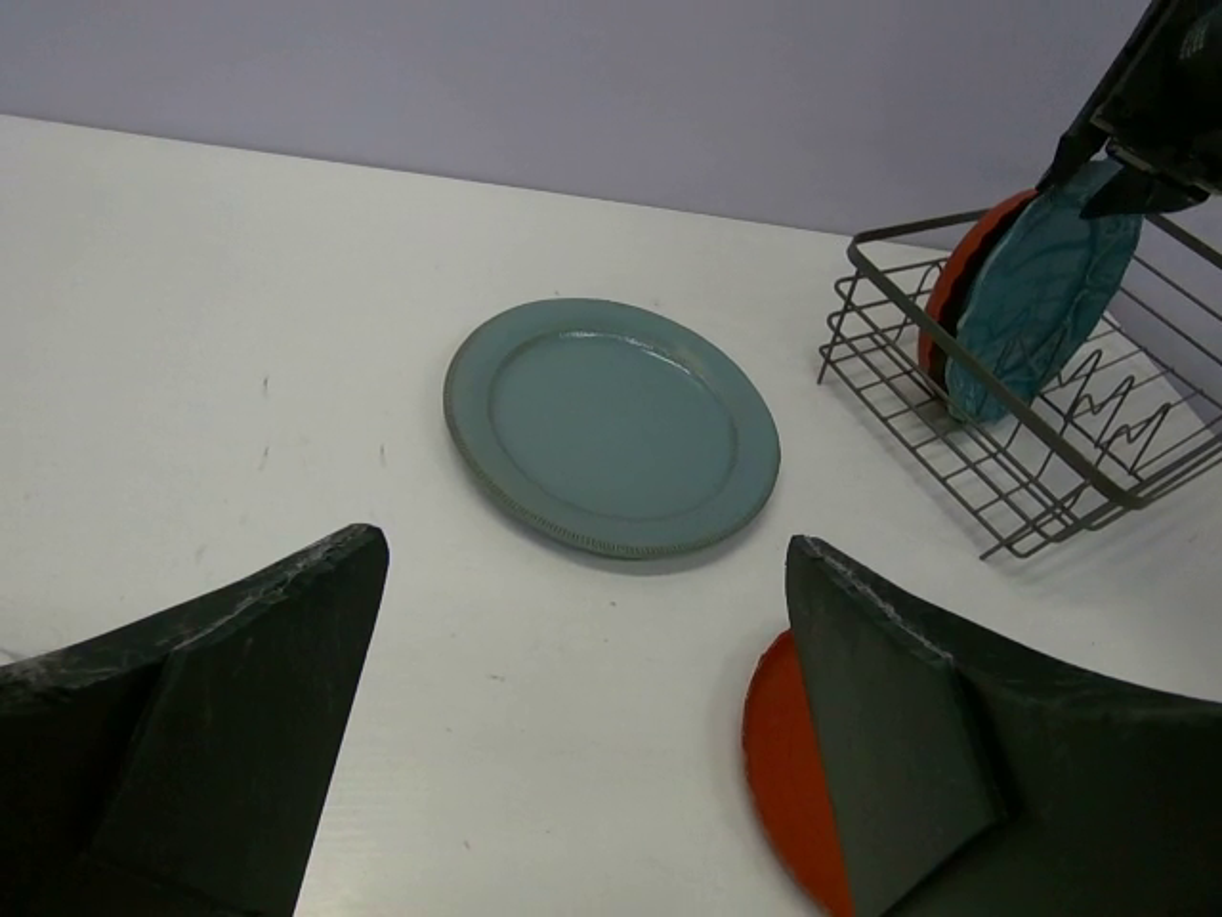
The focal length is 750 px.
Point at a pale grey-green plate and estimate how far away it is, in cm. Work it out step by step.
Pixel: (613, 430)
Edges: (459, 352), (763, 505)
Span in the image = √((763 - 459)² + (505 - 352)²) = 340 px
Physical span ≈ 21.4 cm
Depth = focal length × physical span / span in the image = 750 × 21.4 / 340 = 47.2 cm
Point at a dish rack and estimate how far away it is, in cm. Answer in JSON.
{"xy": [1121, 428], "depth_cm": 60.2}
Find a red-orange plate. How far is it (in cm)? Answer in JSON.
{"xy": [787, 782], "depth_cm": 36.5}
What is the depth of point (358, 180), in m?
0.611
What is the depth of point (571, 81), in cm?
60.3
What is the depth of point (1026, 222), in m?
0.477
